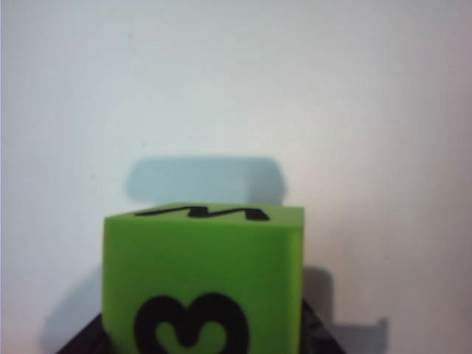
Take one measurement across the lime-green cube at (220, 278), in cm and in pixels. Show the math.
True size ≈ 4.9 cm
Endpoints: (103, 278), (301, 278)
Size in pixels = 301 - 103 = 198 px
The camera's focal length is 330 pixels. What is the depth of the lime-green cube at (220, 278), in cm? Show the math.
Depth = focal length × true size / size in pixels = 330 × 4.9 / 198 = 8.2 cm
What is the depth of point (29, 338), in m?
0.19
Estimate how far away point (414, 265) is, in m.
0.17
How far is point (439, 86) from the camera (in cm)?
16.9
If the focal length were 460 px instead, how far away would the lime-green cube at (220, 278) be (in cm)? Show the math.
Depth = focal length × true size / size in pixels = 460 × 4.9 / 198 = 11.4 cm
